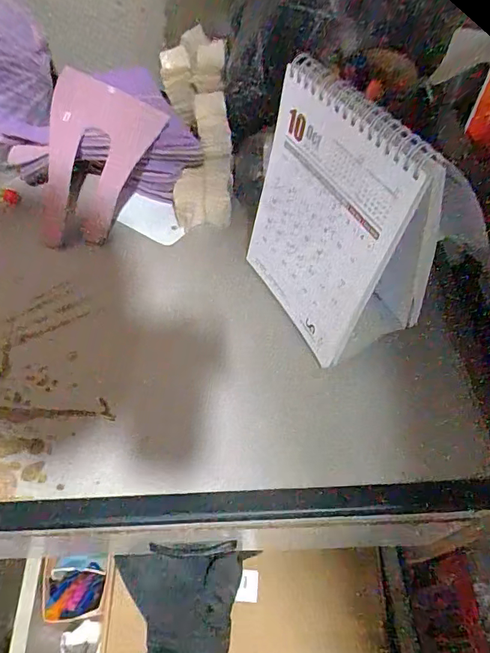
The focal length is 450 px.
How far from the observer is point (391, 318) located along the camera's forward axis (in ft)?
1.228

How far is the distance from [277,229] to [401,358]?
0.495 feet

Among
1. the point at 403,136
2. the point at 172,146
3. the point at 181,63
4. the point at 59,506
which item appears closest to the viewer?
the point at 403,136

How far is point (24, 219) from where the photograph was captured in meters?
0.490

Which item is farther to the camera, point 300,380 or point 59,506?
point 300,380

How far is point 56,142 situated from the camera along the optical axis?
481 mm

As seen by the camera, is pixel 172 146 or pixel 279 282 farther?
pixel 172 146

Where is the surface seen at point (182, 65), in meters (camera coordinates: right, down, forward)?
(-0.072, -0.300, 0.521)

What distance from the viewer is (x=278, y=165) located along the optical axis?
1.225ft

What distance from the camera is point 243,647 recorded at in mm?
471

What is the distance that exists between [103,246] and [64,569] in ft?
1.242

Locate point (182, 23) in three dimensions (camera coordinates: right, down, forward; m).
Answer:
(-0.070, -0.340, 0.507)

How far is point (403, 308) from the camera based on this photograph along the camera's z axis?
36.4cm

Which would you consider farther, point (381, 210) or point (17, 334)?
point (17, 334)

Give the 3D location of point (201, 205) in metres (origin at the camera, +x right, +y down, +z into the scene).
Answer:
(-0.047, -0.130, 0.486)

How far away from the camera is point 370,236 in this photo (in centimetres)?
29.7

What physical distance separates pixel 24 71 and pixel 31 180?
11.2 cm

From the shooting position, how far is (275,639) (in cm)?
48.0

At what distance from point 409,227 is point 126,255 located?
288mm

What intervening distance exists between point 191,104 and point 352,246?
0.312 m

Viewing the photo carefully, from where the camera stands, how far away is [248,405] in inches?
14.75

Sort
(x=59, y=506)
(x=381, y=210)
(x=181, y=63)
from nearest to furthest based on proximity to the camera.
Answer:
1. (x=381, y=210)
2. (x=59, y=506)
3. (x=181, y=63)

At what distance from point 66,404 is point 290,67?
0.316 m
